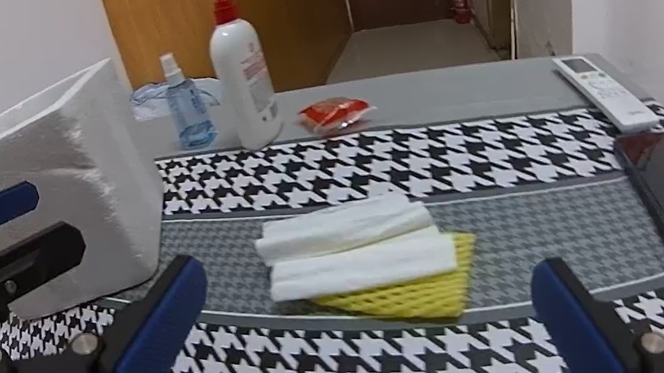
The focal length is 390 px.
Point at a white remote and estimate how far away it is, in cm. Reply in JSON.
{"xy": [622, 107], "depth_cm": 33.7}
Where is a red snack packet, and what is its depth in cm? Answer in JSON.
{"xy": [329, 116], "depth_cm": 42.5}
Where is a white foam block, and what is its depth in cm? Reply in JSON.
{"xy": [70, 139], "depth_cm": 21.3}
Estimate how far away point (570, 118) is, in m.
0.37
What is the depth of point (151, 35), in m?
1.46
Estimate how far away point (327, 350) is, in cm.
20.8
